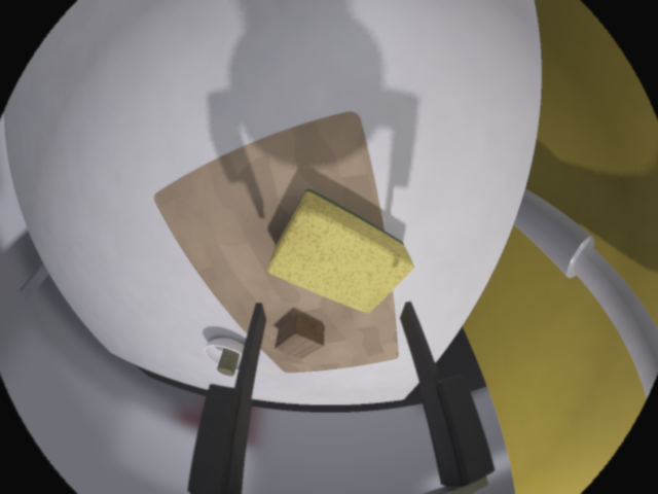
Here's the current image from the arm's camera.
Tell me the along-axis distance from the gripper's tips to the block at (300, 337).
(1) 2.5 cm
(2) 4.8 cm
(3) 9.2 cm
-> 2
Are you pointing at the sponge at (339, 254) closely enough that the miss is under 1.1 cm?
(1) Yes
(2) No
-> 2
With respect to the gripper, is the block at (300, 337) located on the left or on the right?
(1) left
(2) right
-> 1
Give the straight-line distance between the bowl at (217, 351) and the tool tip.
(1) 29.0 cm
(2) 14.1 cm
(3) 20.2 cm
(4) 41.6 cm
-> 1
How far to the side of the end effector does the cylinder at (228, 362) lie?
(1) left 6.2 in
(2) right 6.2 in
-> 1
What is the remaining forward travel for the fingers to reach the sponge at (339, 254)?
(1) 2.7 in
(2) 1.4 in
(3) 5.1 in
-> 2
